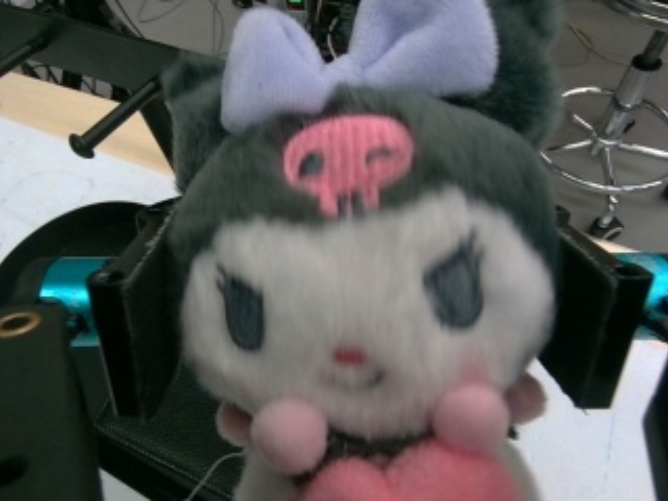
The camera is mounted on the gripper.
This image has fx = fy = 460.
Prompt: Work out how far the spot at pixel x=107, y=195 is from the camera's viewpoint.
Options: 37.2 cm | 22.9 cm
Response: 37.2 cm

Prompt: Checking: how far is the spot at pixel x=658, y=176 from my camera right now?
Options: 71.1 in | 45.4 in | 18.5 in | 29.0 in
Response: 45.4 in

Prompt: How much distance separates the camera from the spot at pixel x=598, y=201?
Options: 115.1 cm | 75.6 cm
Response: 115.1 cm

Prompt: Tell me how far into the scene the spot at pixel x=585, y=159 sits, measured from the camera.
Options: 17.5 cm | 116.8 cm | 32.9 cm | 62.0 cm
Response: 116.8 cm

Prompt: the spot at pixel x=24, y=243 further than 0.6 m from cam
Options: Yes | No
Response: No

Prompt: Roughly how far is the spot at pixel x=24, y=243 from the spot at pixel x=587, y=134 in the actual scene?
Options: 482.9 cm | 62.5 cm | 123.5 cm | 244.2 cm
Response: 123.5 cm

